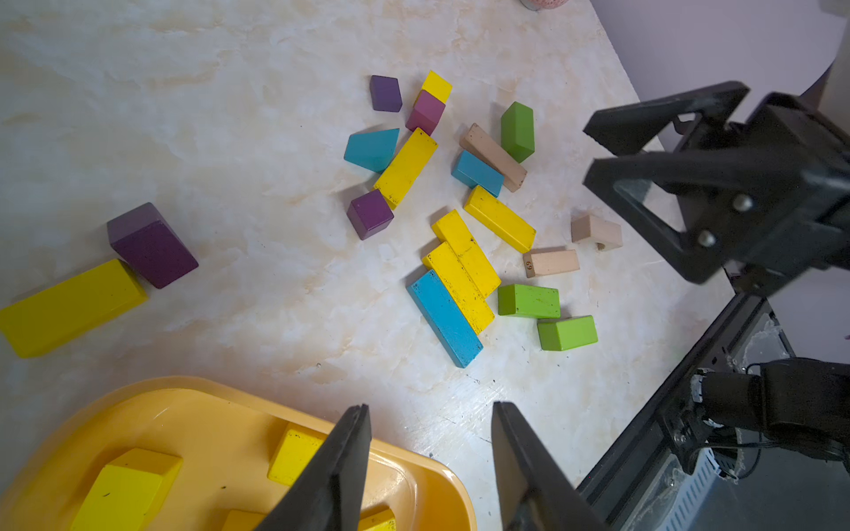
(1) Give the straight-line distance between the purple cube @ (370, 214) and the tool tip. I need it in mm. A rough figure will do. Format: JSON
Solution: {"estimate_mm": 195}
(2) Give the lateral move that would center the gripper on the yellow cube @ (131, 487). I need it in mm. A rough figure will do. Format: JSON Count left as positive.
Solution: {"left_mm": 164}
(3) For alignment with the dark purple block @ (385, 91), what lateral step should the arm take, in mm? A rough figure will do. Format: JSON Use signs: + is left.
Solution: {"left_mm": 46}
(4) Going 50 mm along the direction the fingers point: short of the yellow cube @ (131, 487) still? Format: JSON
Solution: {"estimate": false}
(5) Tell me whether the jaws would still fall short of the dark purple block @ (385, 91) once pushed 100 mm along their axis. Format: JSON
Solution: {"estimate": true}
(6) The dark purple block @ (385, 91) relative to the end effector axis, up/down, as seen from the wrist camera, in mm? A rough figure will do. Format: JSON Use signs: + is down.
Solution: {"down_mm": -90}
